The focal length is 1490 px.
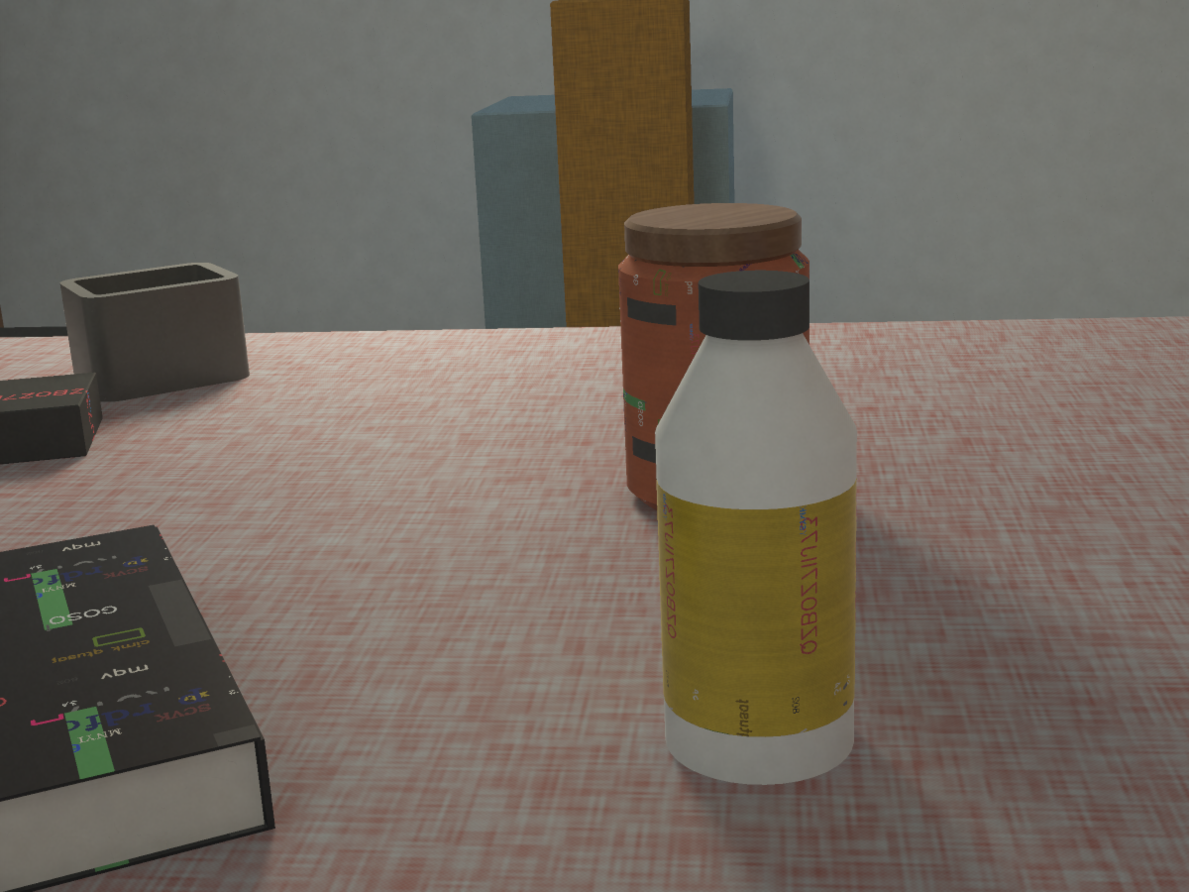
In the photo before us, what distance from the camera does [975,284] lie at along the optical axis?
12.452ft

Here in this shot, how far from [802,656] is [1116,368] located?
1.602 ft

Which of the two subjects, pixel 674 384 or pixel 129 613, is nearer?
pixel 129 613

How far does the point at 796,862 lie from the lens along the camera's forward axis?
380 millimetres

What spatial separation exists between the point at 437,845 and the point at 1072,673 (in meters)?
0.213

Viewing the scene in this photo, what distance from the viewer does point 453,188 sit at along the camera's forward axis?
13.345ft

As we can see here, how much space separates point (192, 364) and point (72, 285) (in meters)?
0.084

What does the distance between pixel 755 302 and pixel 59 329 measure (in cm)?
230.2

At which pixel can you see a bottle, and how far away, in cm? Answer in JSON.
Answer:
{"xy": [757, 542], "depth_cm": 39.5}

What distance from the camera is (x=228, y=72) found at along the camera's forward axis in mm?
4130

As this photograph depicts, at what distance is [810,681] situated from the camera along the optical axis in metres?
0.410

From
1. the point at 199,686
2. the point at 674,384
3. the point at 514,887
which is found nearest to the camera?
the point at 514,887

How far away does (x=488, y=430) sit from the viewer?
0.761 metres

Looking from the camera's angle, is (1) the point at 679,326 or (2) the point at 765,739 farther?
(1) the point at 679,326

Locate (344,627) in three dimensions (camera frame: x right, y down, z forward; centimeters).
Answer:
(-9.0, 6.5, 53.3)

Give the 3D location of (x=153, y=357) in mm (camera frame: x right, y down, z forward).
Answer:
(-254, -51, 854)

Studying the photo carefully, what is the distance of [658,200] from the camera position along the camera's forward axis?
2719mm

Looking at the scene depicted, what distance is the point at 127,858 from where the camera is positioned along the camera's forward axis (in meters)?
0.393
